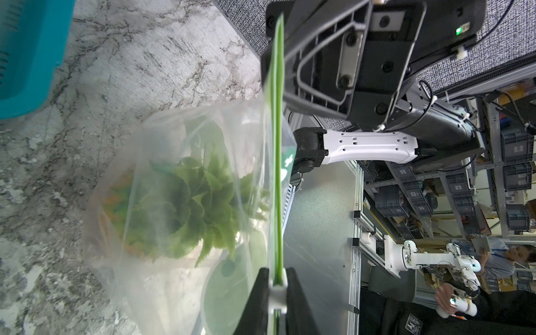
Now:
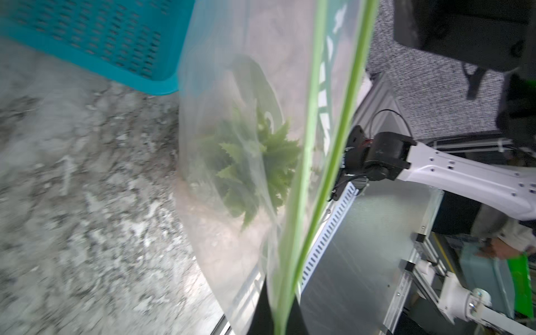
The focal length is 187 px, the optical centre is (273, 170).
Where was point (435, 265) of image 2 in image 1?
[374, 233]
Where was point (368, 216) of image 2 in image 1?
[309, 207]
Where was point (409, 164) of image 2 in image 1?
[327, 151]
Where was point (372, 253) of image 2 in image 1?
[322, 241]
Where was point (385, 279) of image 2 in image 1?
[339, 261]
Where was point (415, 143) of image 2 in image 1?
[325, 131]
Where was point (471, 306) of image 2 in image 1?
[406, 256]
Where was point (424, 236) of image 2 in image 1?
[359, 212]
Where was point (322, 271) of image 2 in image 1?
hidden
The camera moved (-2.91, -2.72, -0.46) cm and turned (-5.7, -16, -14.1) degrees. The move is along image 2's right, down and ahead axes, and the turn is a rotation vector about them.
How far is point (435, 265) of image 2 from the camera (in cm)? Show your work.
Match in image 1: (374, 233)
Lens distortion: small, but non-square pixels can throw off triangulation
Depth ≈ 73.6 cm
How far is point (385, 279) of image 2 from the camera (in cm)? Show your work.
Match in image 1: (339, 261)
Lens distortion: small, but non-square pixels can throw off triangulation
Depth ≈ 59.8 cm
